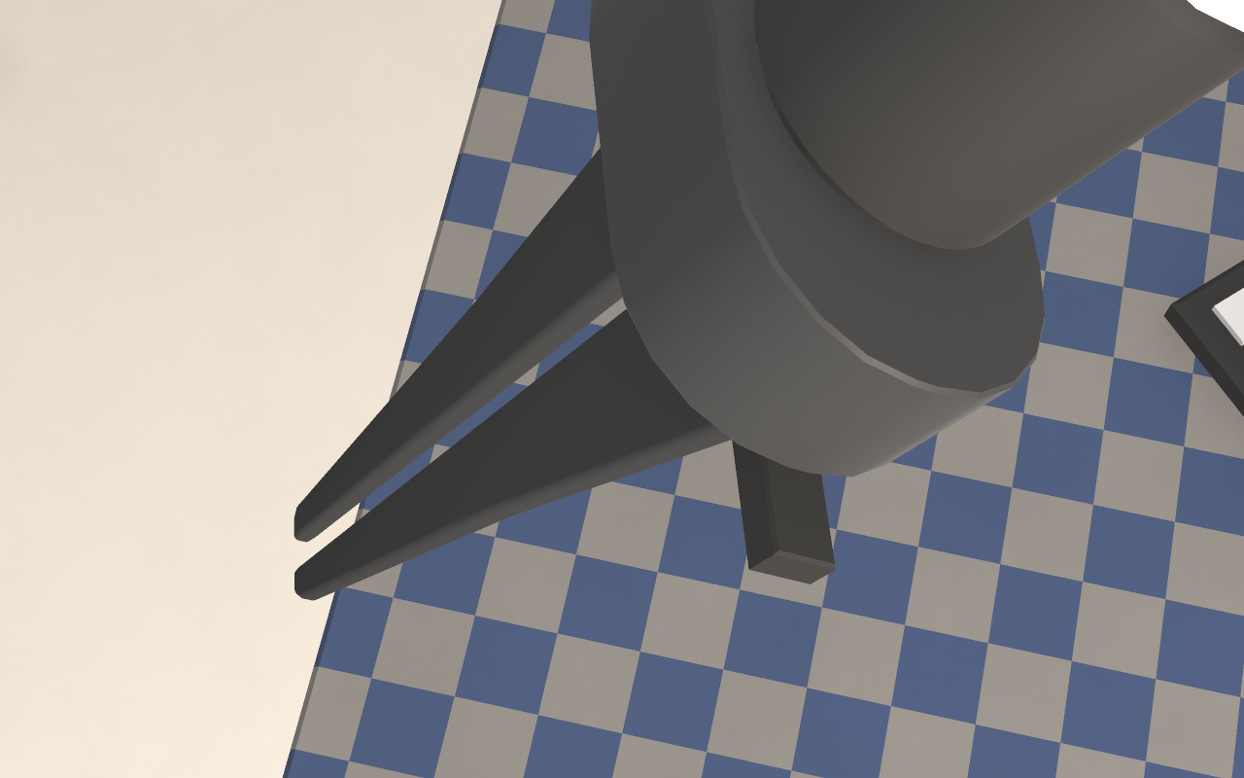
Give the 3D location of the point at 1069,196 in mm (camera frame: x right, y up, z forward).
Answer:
(160, 69, 740)

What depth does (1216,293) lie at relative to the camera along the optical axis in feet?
2.333

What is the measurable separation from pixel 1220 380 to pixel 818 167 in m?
0.489

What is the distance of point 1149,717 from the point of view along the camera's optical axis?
668 millimetres

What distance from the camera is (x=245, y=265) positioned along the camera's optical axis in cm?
151.0

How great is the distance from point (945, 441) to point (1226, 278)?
114 mm

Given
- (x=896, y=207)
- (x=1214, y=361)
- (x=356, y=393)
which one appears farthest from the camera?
(x=356, y=393)

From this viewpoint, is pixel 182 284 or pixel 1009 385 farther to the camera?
pixel 182 284

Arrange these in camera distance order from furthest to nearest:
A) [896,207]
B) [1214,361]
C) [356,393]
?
[356,393] > [1214,361] > [896,207]

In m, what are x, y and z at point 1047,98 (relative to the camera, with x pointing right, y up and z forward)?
(0.049, 0.033, 0.237)

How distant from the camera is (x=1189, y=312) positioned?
0.708 meters

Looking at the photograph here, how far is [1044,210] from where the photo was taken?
73.8 centimetres

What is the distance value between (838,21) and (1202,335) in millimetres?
491

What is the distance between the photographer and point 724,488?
0.695m

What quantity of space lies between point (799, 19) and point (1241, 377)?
1.599 feet

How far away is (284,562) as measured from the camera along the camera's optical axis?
4.674ft

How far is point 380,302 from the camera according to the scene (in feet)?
4.924

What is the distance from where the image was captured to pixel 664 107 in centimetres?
26.3

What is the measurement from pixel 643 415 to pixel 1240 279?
1.545ft

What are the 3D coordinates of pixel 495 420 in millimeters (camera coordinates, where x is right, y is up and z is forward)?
(-20, -5, 327)

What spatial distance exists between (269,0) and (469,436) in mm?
1324

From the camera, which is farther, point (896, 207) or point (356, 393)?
point (356, 393)
